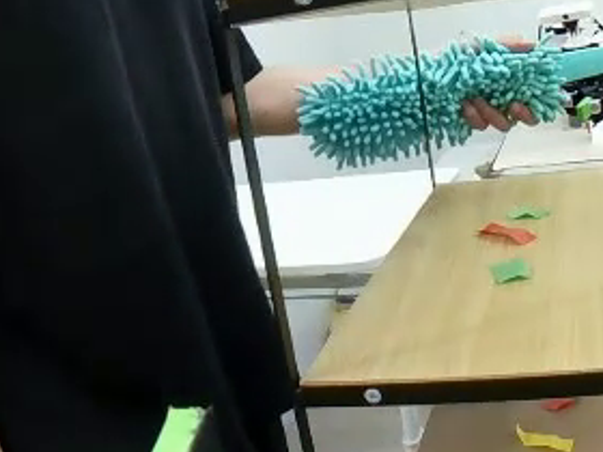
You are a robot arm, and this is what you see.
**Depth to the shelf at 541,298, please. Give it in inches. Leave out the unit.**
15.6

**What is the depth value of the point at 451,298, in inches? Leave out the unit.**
16.6

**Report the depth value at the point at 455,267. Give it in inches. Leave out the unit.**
18.4

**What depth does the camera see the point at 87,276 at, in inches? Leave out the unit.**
18.6

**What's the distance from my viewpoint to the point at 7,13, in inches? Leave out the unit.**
16.9

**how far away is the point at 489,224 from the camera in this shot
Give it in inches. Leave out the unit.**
21.3

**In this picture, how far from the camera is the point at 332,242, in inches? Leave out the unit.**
46.6

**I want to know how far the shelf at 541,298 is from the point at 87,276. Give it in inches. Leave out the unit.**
10.7

